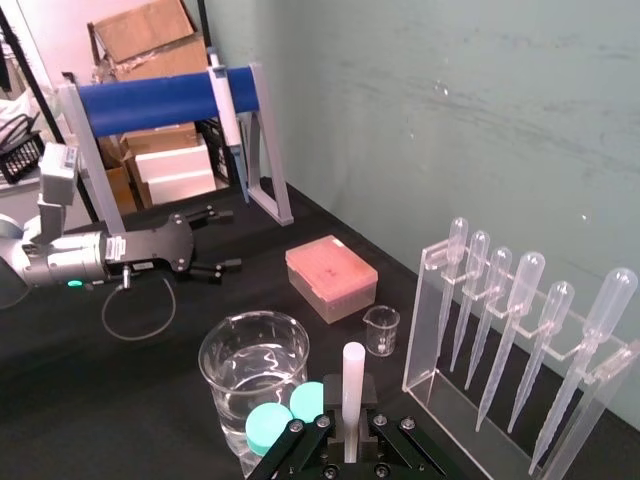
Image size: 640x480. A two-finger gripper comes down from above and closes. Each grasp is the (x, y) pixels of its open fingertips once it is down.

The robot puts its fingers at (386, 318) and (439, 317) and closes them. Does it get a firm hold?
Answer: No

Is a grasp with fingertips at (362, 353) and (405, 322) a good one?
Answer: Yes

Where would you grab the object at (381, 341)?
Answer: [[355, 331], [405, 336]]

